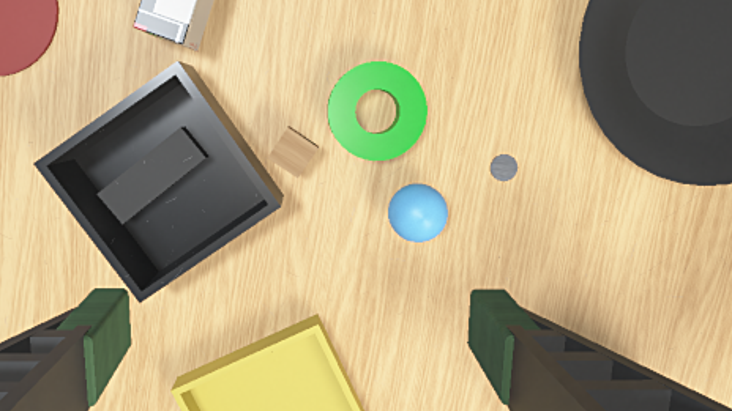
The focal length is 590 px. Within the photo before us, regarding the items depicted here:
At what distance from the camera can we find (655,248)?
1.561 ft

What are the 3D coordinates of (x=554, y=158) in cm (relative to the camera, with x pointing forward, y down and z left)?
(45.5, -3.6, -14.1)

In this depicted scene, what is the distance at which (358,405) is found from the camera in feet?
1.497

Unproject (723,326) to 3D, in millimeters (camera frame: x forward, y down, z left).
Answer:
(493, 95, -280)

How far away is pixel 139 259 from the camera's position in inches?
16.43

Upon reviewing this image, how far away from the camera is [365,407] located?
47.5cm

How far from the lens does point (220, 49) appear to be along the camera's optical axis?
1.364ft

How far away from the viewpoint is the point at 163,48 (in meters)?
0.411

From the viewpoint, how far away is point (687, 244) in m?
0.478

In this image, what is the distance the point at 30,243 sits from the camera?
0.426 meters

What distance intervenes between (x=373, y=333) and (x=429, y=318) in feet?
0.150
